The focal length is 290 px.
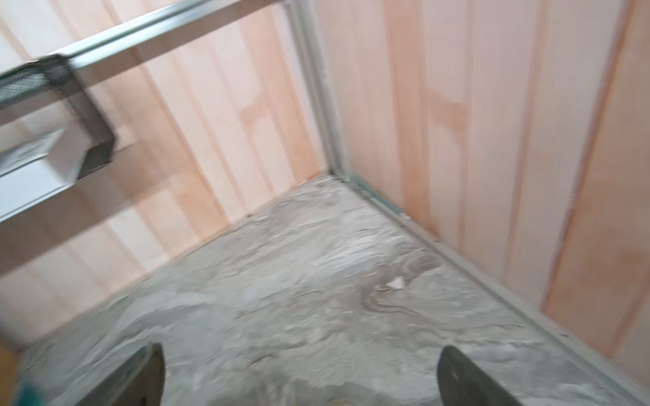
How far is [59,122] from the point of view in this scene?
1.397 ft

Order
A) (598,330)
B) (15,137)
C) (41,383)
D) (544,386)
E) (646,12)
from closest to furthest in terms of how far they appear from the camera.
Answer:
(646,12)
(544,386)
(598,330)
(15,137)
(41,383)

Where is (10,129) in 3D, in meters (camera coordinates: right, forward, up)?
(-0.477, 0.402, 0.104)

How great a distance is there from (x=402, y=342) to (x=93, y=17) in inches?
24.04

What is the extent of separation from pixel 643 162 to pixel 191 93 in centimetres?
56.7

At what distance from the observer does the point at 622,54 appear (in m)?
0.22

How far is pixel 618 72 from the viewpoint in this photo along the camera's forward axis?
229mm

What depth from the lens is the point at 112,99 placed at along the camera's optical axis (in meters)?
0.45

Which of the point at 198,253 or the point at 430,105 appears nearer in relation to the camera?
the point at 430,105

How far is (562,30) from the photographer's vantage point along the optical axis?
0.24 m

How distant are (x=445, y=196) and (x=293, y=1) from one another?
39.8 cm

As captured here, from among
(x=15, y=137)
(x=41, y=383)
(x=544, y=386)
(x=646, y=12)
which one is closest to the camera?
(x=646, y=12)

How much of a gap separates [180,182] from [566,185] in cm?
57.0

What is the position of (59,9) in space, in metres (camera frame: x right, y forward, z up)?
(-0.387, 0.388, 0.264)

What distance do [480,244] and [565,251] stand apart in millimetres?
109

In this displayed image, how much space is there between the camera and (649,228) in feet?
0.84

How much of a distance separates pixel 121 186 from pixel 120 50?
0.22 metres

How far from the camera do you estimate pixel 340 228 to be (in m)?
0.55

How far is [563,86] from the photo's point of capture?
0.26 m

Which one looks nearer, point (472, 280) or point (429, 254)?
point (472, 280)

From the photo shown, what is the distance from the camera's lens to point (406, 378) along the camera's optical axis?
34.2 cm

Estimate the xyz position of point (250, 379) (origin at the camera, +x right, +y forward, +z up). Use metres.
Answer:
(-0.098, 0.378, -0.211)

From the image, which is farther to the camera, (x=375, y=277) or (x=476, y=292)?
(x=375, y=277)
